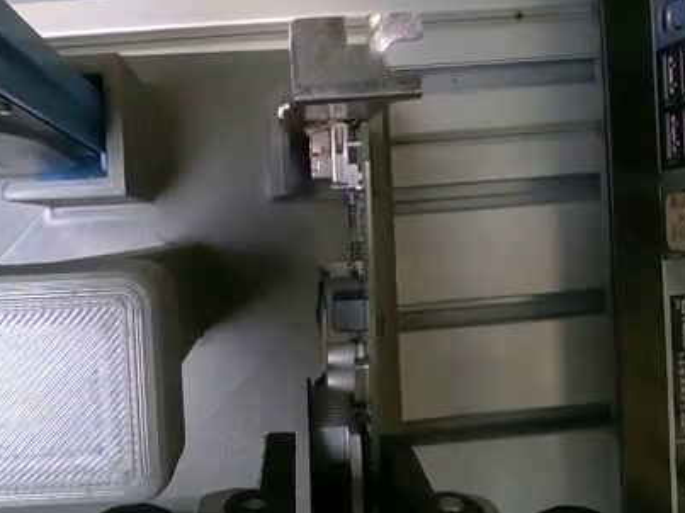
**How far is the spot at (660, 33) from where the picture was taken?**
~20.9 cm

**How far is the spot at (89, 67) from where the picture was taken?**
~16.6 cm

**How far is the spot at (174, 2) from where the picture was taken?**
~21.6 cm

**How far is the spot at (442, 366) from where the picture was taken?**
~22.9 cm

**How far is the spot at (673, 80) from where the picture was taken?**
~20.6 cm

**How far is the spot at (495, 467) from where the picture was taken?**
~23.2 cm

